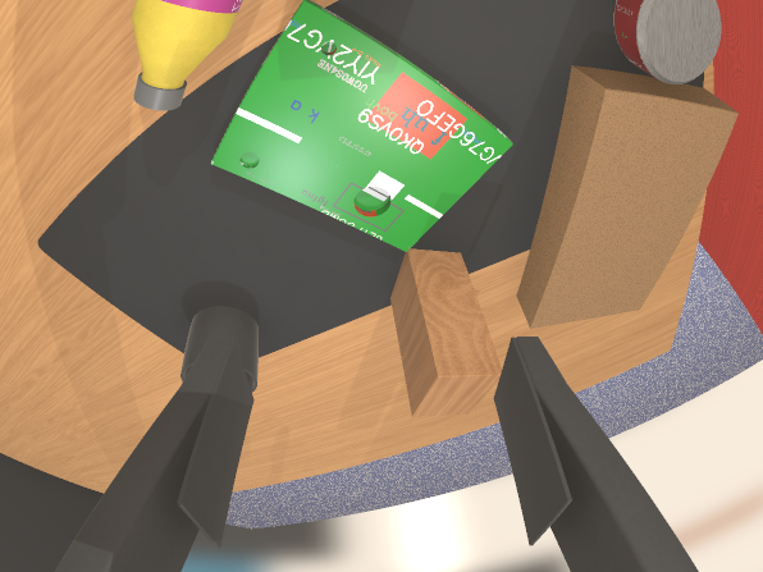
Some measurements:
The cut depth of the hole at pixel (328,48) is 0.8cm.
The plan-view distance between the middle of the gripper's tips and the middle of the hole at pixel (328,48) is 2.4cm.
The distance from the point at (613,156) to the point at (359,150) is 17.9cm.
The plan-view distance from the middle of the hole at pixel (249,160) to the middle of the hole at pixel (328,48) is 9.2cm.
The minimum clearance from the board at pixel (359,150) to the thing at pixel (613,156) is 4.4cm.
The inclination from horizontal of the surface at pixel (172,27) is 6 deg.
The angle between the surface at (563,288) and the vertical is 90 deg.
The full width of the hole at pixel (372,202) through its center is 2.8cm.
